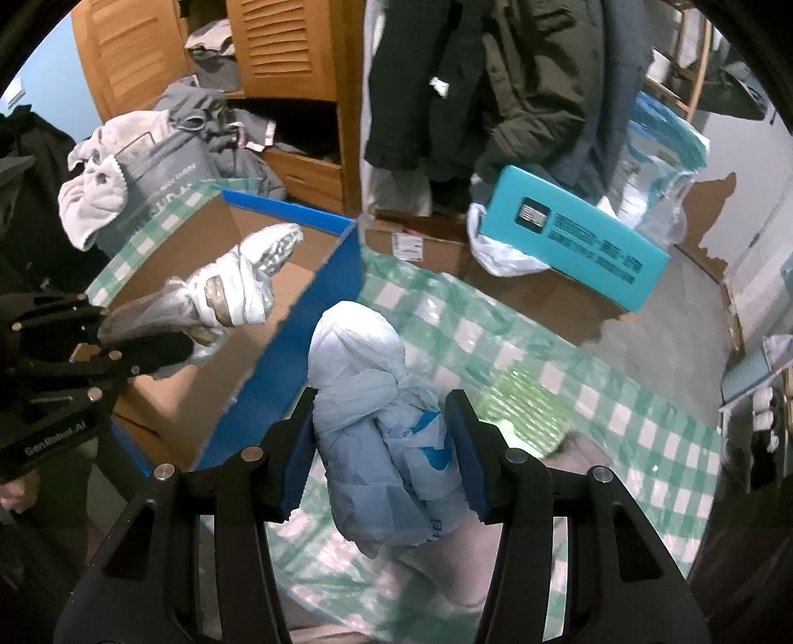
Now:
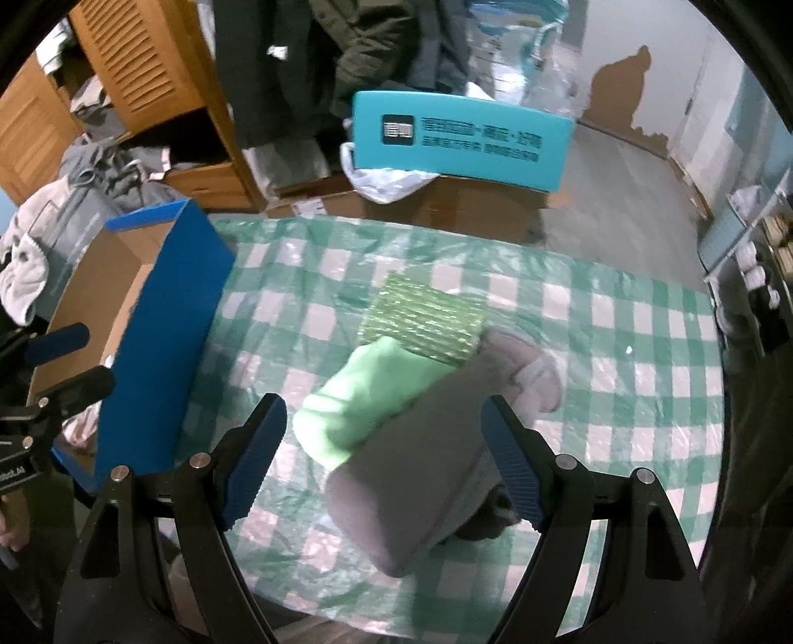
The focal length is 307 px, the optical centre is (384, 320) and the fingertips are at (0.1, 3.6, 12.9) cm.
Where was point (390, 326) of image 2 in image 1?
[506, 409]
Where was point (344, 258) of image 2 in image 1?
[476, 333]
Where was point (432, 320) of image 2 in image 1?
[536, 413]
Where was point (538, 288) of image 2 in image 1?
[611, 405]
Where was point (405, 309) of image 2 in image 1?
[519, 398]
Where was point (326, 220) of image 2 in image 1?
[466, 290]
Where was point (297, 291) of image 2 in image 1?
[431, 350]
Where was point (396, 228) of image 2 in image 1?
[524, 320]
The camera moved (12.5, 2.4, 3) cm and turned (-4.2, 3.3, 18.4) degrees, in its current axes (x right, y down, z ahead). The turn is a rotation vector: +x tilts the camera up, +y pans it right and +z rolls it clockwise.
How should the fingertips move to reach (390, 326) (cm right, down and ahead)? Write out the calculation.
In image 1: (506, 409)
Lens distortion: too large to triangulate
Depth ≈ 28.2 cm
Right of the camera = (x − centre x) × depth / focal length = (390 − 384) × 28.2 / 307 = 0.6 cm
Down from the camera = (y − centre y) × depth / focal length = (326 − 320) × 28.2 / 307 = 0.6 cm
Offset = (right, down, depth) − fingertips = (0.6, 0.6, 28.2) − (0.1, 3.6, 12.9) = (0.5, -3.0, 15.3) cm
Between the fingers? no
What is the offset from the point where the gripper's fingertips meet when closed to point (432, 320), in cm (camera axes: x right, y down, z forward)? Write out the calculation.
In image 1: (536, 413)
Lens distortion: too large to triangulate
Depth ≈ 28.2 cm
Right of the camera = (x − centre x) × depth / focal length = (432 − 384) × 28.2 / 307 = 4.4 cm
Down from the camera = (y − centre y) × depth / focal length = (320 − 320) × 28.2 / 307 = 0.0 cm
Offset = (right, down, depth) − fingertips = (4.4, 0.0, 28.2) − (0.1, 3.6, 12.9) = (4.3, -3.6, 15.3) cm
Between the fingers? no
